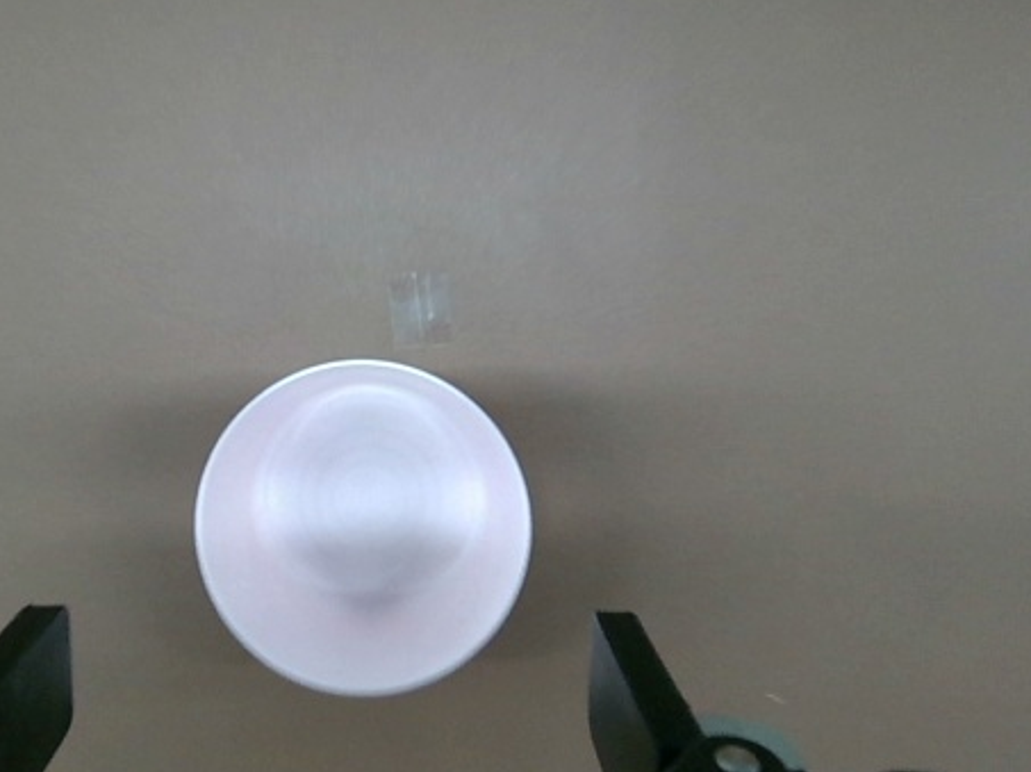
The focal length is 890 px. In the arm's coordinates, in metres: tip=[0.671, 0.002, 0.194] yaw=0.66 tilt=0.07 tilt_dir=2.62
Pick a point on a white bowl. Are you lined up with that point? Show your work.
White bowl: at (365, 499)
Where the gripper would land: (375, 453)
Gap right in the picture ~ -0.004 m
Gap up in the picture ~ -0.017 m
Picture right, in the arm's axes = (cos(yaw), sin(yaw)) = (cos(0.66), sin(0.66)) = (0.790, 0.613)
Picture up, in the arm's axes = (-sin(yaw), cos(yaw)) = (-0.613, 0.790)
Move = gap right * picture right + gap up * picture up = -0.004 * (0.790, 0.613) + (-0.017) * (-0.613, 0.790) = (0.007, -0.016) m
Goal = tip + move = (0.671, 0.002) + (0.007, -0.016) = (0.678, -0.014) m
Length of the move = sqrt(0.007**2 + (-0.016)**2) = 0.017 m
Lined up (within 0.02 m)? 0.017 < 0.02, so yes
